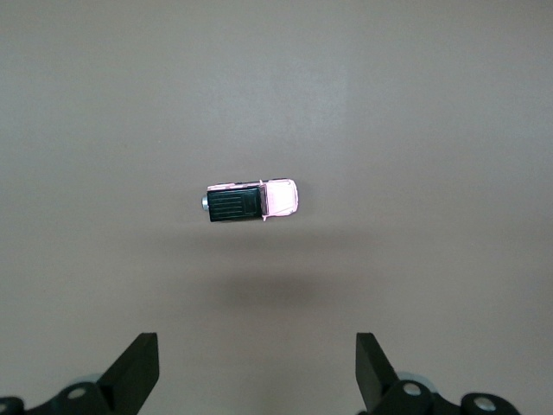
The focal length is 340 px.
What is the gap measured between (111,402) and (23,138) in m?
0.50

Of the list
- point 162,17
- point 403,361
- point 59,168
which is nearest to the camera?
point 162,17

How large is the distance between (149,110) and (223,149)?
0.380 feet

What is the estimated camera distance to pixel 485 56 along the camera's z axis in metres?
0.45

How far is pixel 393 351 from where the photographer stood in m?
0.53

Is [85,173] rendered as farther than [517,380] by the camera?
No

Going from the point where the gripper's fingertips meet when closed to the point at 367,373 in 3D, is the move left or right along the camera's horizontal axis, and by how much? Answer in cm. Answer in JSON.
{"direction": "right", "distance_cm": 4.4}

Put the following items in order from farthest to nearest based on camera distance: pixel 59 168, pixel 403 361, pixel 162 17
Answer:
pixel 403 361
pixel 59 168
pixel 162 17

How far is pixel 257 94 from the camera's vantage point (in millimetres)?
462

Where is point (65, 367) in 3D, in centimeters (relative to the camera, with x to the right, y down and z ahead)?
(-34.3, 24.9, 53.1)

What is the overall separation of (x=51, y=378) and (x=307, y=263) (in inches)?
17.78

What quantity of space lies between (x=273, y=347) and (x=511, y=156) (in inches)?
17.89

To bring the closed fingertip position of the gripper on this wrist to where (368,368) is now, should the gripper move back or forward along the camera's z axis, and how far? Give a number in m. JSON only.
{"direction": "back", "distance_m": 0.039}

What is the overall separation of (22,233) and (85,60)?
270 mm

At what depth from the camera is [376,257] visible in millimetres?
503

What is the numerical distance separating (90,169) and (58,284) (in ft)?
0.61

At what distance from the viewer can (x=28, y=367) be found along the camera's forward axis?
1.742 feet

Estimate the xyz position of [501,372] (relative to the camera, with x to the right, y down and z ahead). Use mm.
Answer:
(358, 259, 534)

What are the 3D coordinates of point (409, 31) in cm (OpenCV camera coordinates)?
(17.5, -24.3, 44.8)

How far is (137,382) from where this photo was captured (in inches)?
5.07

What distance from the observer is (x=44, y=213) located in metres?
0.49

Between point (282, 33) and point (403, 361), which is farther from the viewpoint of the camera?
point (403, 361)

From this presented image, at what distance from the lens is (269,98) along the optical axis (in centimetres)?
46.3

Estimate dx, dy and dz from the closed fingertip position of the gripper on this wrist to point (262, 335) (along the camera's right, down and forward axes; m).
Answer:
(-0.016, 0.132, 0.360)

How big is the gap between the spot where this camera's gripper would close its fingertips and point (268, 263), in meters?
0.34

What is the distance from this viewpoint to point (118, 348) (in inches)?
20.73

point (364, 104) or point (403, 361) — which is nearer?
point (364, 104)
